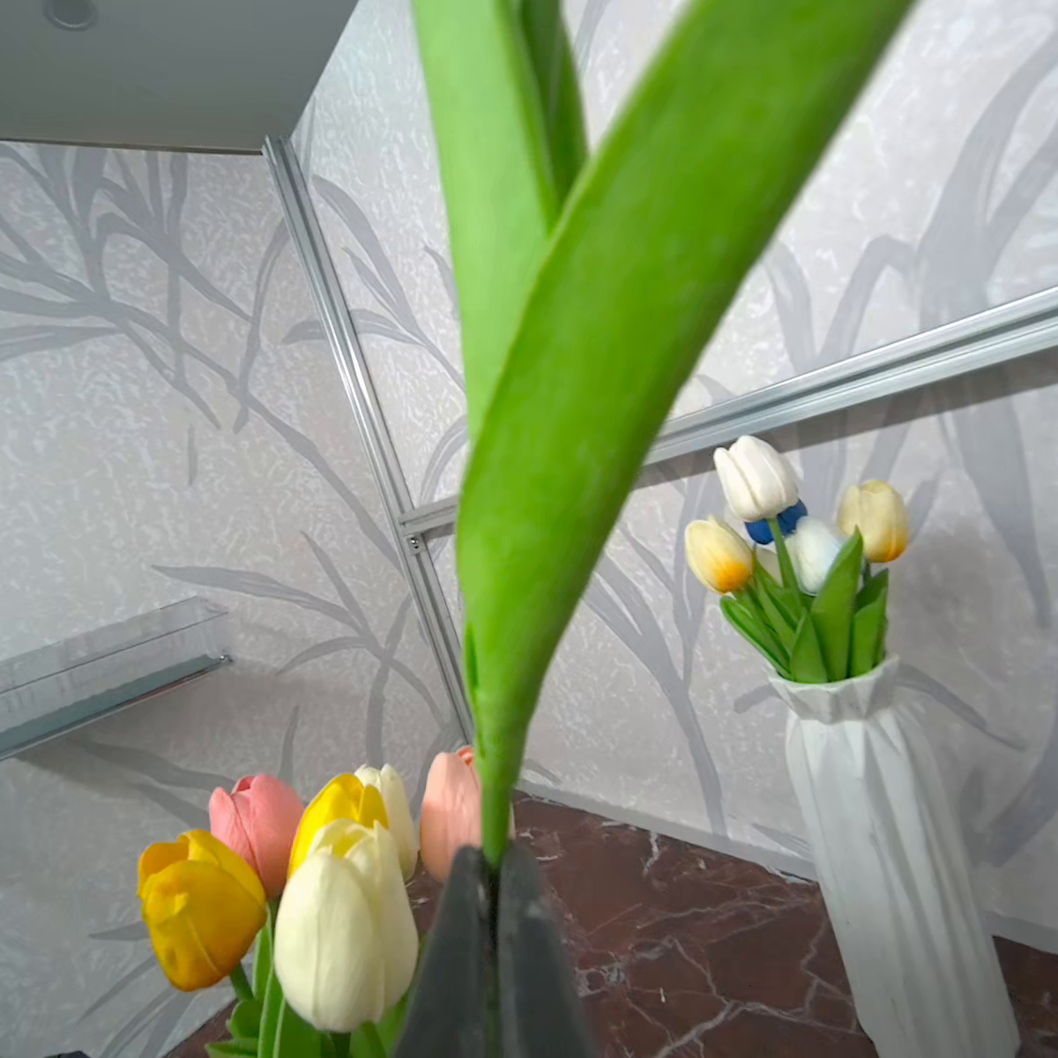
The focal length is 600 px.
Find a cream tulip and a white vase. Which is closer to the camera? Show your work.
Cream tulip: at (345, 935), depth ≈ 14.0 cm
White vase: at (933, 1004), depth ≈ 33.3 cm
Comparison: 14.0 < 33.3
Closer: cream tulip
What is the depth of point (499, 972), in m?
0.068
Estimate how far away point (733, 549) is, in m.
0.353
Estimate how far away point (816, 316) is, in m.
0.439
